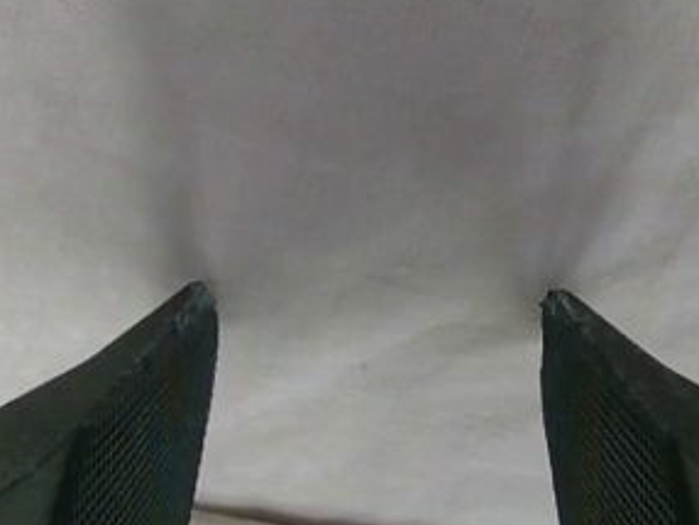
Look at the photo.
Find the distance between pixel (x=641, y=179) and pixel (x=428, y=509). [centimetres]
9 cm
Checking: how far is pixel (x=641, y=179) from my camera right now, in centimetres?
13 cm
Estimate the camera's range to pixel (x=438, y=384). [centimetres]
17 cm
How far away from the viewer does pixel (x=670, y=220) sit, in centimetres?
14 cm
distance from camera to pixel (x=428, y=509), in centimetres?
19 cm
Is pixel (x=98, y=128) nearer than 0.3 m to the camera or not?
yes
